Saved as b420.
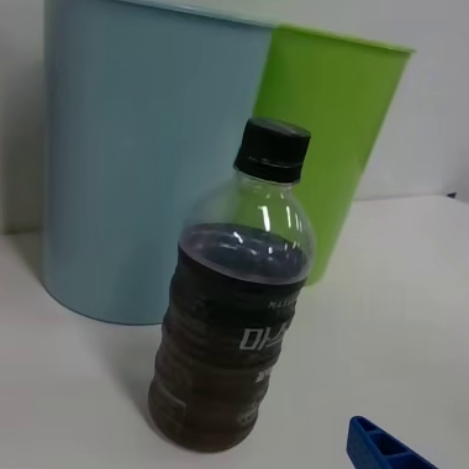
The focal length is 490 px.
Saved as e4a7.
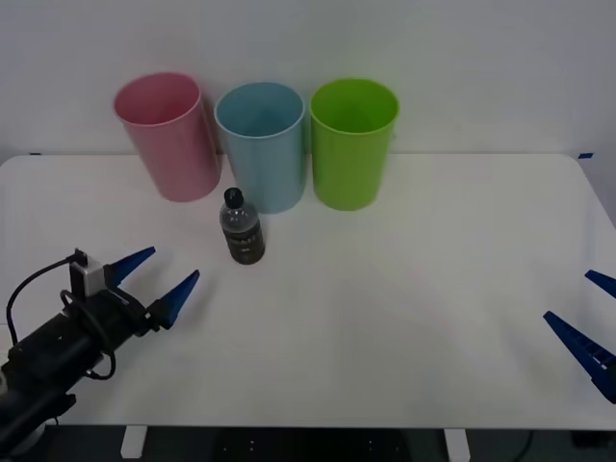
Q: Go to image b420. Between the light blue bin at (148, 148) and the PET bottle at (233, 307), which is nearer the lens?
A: PET bottle
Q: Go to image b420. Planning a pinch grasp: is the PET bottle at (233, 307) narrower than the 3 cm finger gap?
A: nope
